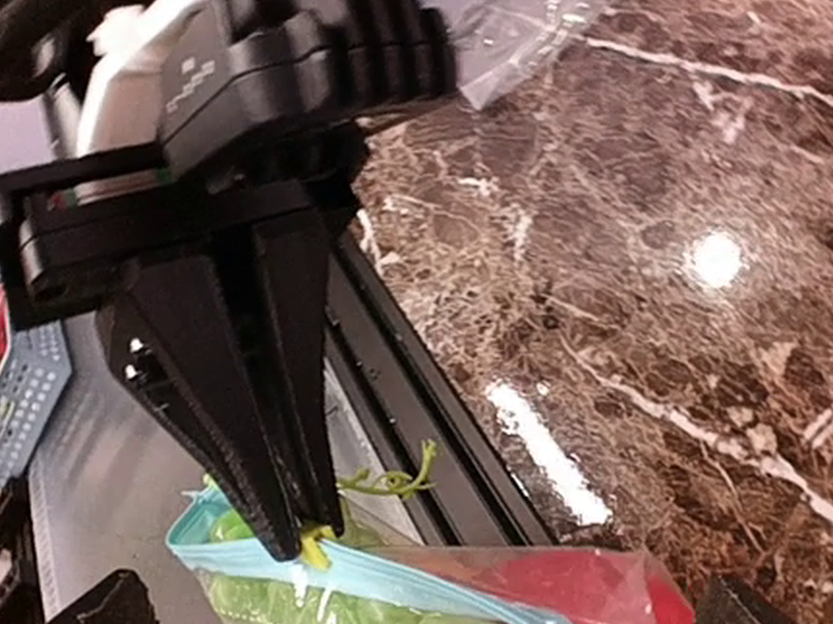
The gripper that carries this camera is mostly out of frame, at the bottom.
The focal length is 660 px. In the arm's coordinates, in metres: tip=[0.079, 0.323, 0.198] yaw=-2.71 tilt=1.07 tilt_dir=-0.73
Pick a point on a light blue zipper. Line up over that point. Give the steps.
Light blue zipper: at (370, 576)
Going straight down, the gripper lands at: (543, 613)
Error right in the image ≈ -0.035 m
Error up in the image ≈ 0.010 m
Image right, in the arm's axes = (cos(yaw), sin(yaw)) = (cos(-2.71), sin(-2.71)) = (-0.908, -0.418)
Image up, in the arm's axes = (-sin(yaw), cos(yaw)) = (0.418, -0.908)
Move = error right × image right + error up × image up = -0.035 × (-0.908, -0.418) + 0.010 × (0.418, -0.908) = (0.036, 0.006) m
Target = tip + move = (0.079, 0.323) + (0.036, 0.006) = (0.115, 0.329) m
Distance to move = √(0.036² + 0.006²) = 0.036 m
Lined up to begin with (within 0.02 m)? 0.036 ≥ 0.02, so no
